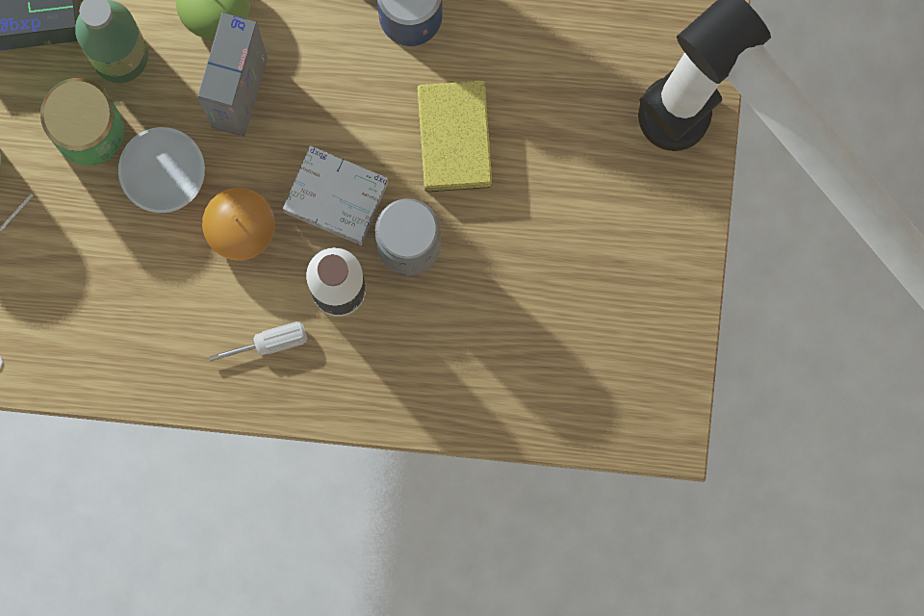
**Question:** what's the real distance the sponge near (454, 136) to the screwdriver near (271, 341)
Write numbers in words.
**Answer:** Twenty-eight centimetres.

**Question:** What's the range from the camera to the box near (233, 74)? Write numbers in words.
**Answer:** Three hundred nine centimetres.

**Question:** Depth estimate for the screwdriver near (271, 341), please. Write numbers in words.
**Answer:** Three hundred twenty-three centimetres.

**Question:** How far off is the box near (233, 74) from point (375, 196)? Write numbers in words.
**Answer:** Twenty-three centimetres.

